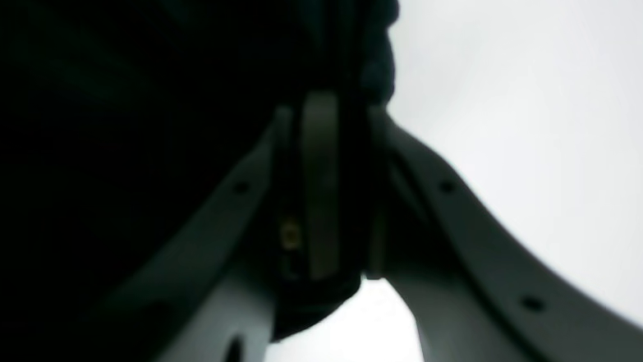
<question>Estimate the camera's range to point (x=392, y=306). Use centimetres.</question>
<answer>about 24.6 cm</answer>
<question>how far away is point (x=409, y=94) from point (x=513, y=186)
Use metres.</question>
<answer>about 0.086 m</answer>
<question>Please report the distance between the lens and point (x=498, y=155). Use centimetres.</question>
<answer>about 25.8 cm</answer>
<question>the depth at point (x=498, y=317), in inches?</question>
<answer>about 2.3 in</answer>
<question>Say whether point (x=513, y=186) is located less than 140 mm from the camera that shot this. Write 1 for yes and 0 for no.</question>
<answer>0</answer>
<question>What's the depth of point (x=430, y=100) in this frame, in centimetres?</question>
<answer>about 24.5 cm</answer>
